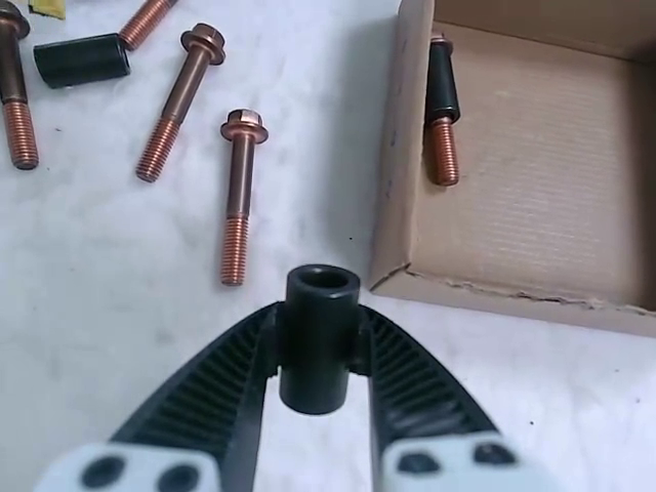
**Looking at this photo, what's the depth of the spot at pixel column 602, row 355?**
0.203 meters

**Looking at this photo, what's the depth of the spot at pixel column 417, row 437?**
0.081 meters

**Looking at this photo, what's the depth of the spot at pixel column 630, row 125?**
0.236 meters

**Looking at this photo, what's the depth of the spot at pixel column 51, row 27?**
0.214 meters

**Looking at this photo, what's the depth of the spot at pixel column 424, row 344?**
0.194 meters

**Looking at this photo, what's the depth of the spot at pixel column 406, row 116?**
0.178 meters

